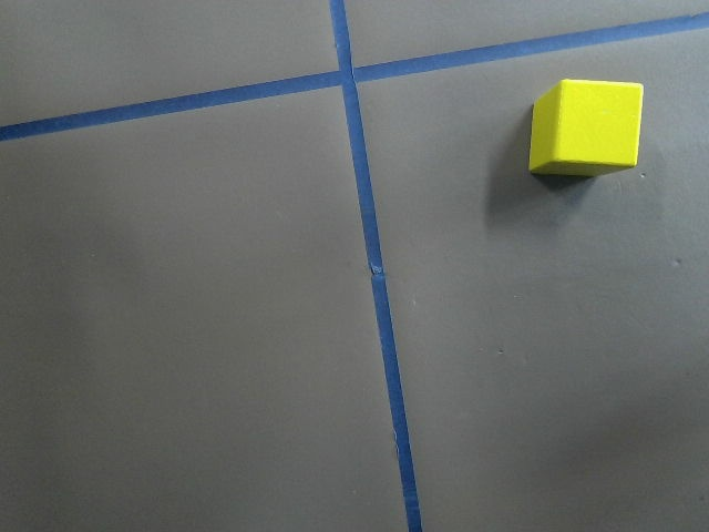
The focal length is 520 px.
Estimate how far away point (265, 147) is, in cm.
35.1
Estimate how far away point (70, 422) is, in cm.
36.6
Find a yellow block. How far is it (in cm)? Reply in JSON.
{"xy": [588, 124], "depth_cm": 29.8}
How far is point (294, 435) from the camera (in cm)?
36.4
